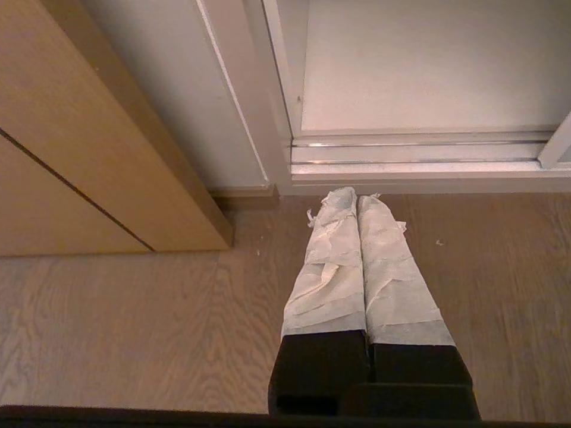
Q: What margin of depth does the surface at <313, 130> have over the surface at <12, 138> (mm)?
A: 350
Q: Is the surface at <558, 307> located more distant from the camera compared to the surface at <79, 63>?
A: Yes.
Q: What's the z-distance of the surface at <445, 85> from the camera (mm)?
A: 822
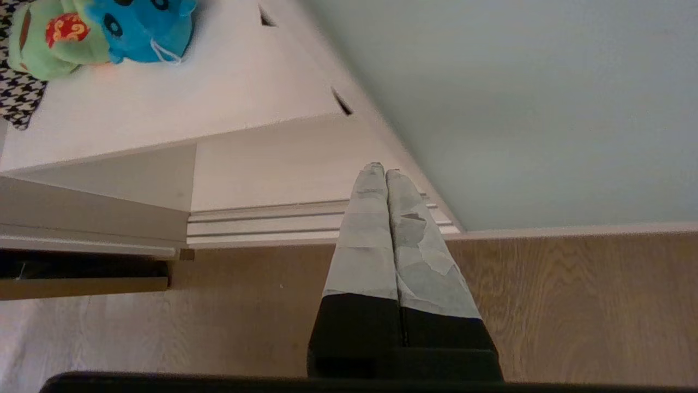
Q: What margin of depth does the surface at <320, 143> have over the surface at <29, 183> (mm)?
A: 266
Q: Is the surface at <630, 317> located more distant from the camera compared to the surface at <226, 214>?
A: No.
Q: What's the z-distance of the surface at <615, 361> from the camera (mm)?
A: 723
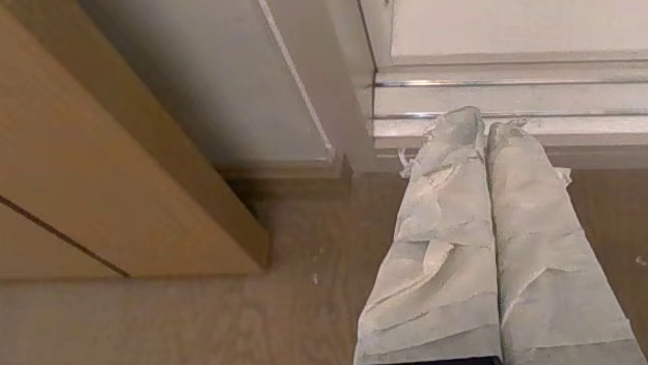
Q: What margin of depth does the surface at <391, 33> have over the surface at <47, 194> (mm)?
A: 219
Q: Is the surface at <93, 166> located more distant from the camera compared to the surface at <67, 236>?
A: No.
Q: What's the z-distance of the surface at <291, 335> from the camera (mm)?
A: 750
